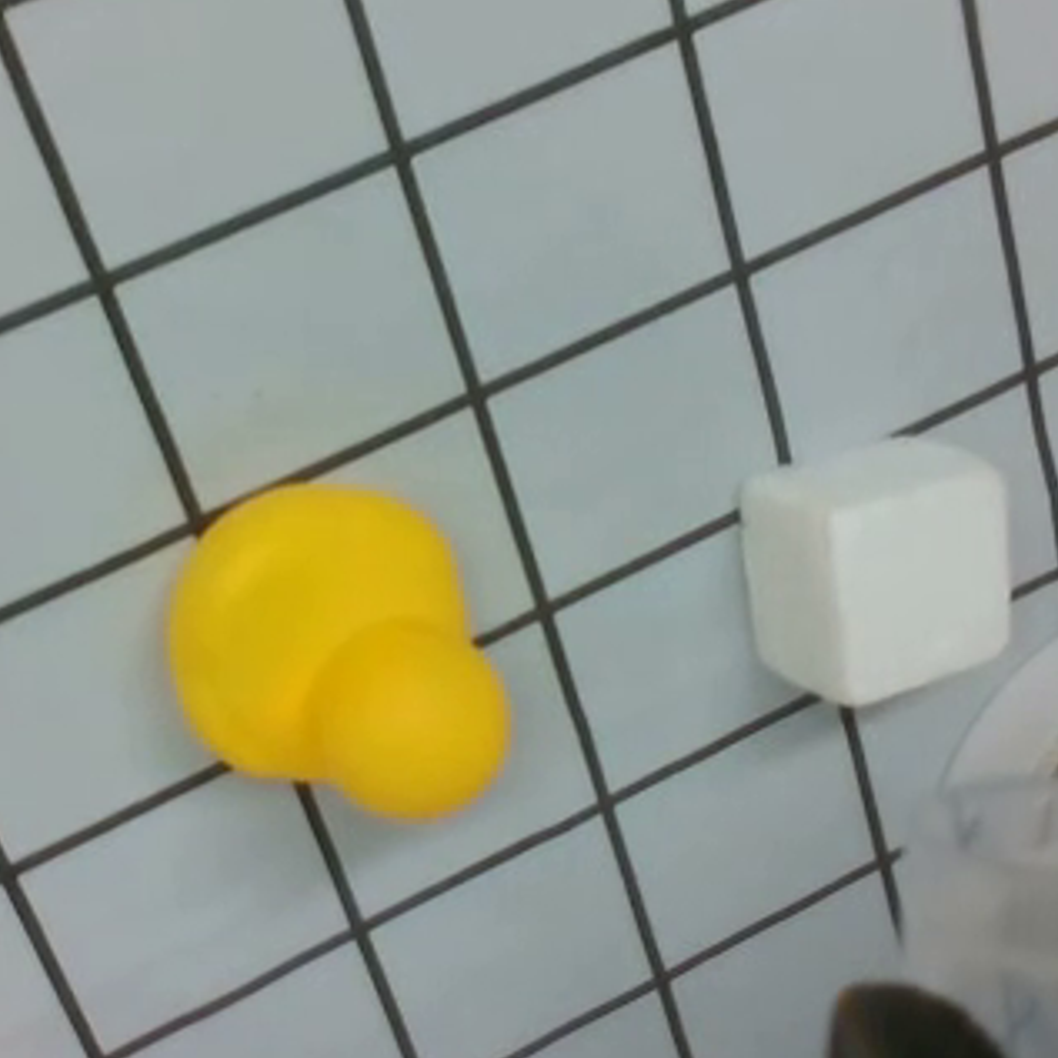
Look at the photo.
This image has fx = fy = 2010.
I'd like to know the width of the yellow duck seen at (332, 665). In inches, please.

Just about 2.2 in.

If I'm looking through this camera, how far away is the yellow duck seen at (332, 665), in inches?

Around 14.1 in.

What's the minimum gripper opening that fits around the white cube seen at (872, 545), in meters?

Roughly 0.052 m.

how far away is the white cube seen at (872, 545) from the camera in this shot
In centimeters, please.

40.4 cm or so.

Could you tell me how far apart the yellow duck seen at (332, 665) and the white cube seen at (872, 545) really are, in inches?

Around 4.7 in, point to point.

